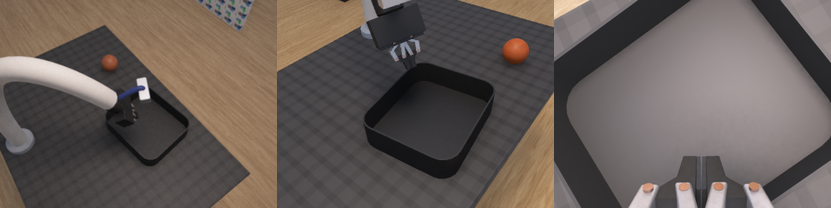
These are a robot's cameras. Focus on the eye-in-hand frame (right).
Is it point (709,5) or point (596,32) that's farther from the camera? point (709,5)
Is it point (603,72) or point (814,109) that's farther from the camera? point (603,72)
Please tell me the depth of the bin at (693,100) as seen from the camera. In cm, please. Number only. 27.1
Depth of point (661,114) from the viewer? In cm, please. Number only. 27.6
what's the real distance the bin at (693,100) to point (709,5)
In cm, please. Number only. 10.2
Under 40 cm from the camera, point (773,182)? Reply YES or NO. YES
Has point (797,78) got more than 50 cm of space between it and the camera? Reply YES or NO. NO
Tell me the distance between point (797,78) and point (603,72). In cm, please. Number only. 20.4
